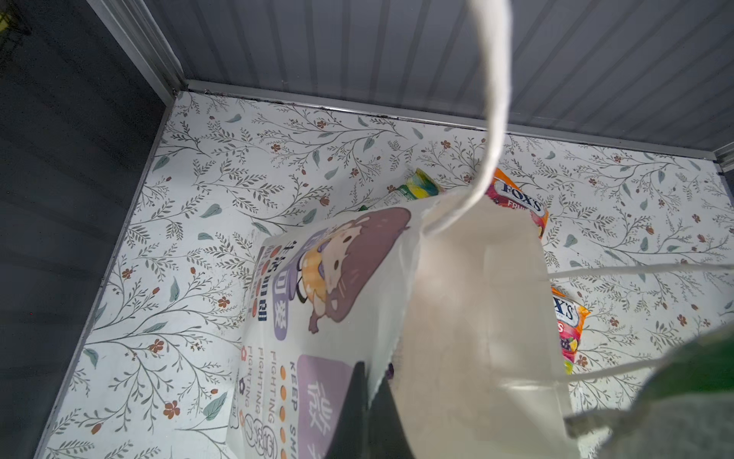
As far as I can tell, point column 151, row 169 is 0.41 m from the camera.
In this image, the depth of point column 125, row 441 is roughly 0.30 m.
The range from the camera to point column 355, row 173 is 0.45 m.
Of point column 67, row 288 and point column 376, row 438, the one with the larger depth is point column 67, row 288.
The distance separating point column 151, row 169 and point column 355, row 173 is roughly 0.33 m.
The distance from the camera to point column 307, row 273 is 0.14 m.
Looking through the camera, point column 116, row 44 is about 0.39 m away.
The distance from point column 307, row 273 to point column 116, row 44 is 0.51 m.
